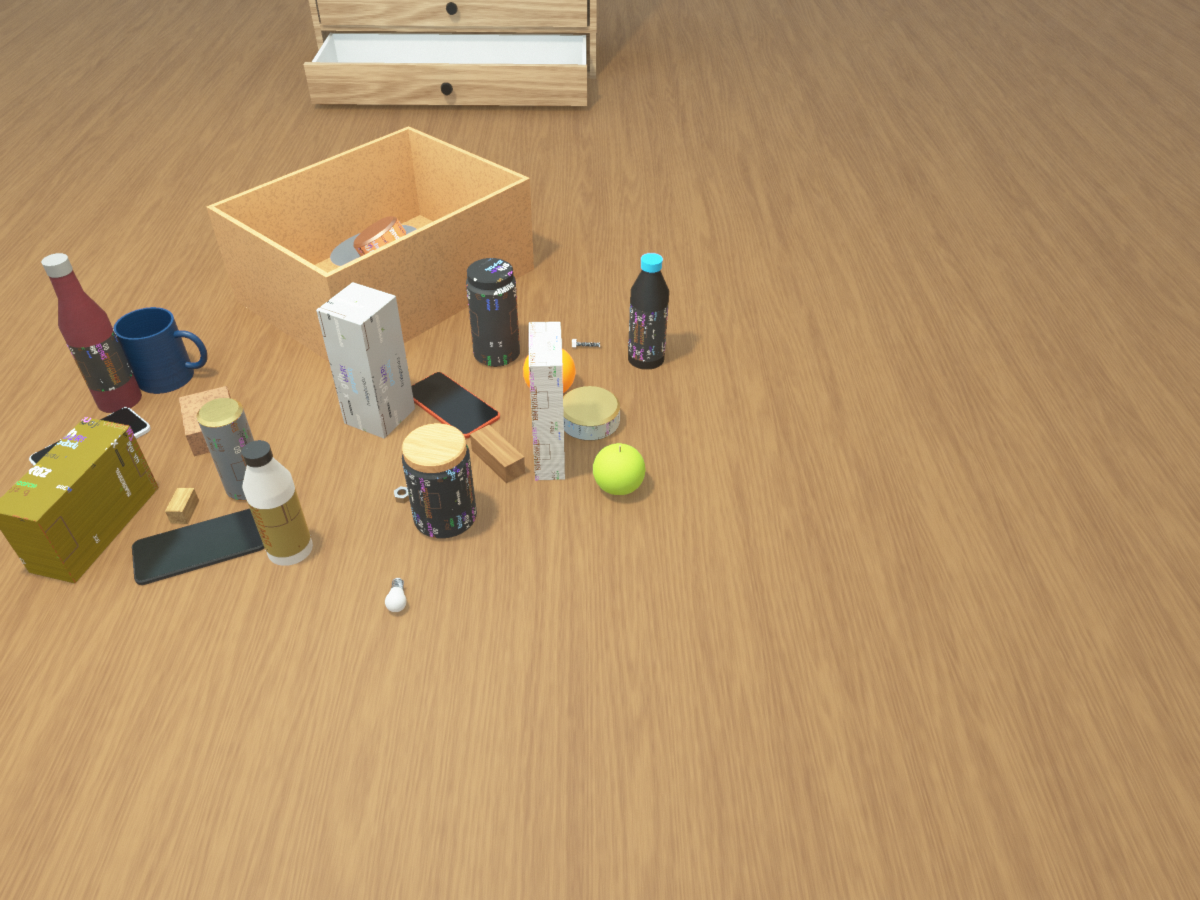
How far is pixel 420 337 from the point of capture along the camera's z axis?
1.403m

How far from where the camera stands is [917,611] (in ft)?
3.355

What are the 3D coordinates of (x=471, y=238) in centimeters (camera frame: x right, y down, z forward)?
(-20.3, -33.4, 139.9)

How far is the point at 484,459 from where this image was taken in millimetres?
1191

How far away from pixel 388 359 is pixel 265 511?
277mm

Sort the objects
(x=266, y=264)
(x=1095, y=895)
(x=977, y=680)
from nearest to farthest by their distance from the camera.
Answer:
(x=1095, y=895) < (x=977, y=680) < (x=266, y=264)

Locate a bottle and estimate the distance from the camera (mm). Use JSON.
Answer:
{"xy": [648, 315], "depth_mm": 1281}

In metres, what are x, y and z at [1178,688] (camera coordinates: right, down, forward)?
(0.621, 0.256, 0.952)

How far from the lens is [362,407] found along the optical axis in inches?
47.43

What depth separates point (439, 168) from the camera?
1571mm

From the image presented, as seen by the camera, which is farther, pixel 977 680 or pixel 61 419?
pixel 61 419

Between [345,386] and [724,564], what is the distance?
1.820ft

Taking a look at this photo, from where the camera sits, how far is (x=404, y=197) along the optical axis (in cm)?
163.7

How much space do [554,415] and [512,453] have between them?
103 millimetres

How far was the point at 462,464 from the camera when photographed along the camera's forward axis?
1033mm

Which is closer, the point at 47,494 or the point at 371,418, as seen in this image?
the point at 47,494

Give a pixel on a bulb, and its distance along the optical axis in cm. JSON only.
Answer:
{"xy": [396, 596], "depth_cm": 100.1}

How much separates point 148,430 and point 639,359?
70.3 centimetres

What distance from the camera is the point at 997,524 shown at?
3.686ft
